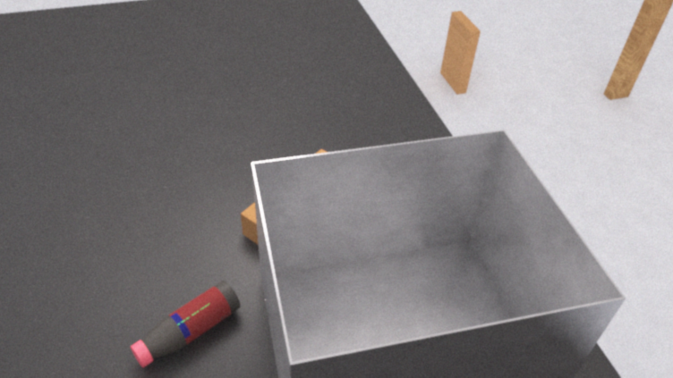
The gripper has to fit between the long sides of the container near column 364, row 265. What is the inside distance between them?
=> around 10 inches
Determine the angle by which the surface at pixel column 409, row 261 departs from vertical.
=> around 90°
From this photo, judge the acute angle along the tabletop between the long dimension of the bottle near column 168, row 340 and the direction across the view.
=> around 43°
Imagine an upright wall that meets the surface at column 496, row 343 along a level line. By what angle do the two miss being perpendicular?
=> around 90°
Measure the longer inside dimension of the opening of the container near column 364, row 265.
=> around 13 inches
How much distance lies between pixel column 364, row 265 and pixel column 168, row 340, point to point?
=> around 11 inches
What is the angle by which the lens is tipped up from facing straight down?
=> around 45°
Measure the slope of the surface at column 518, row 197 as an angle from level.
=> around 90°
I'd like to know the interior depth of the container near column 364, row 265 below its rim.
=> around 9 inches
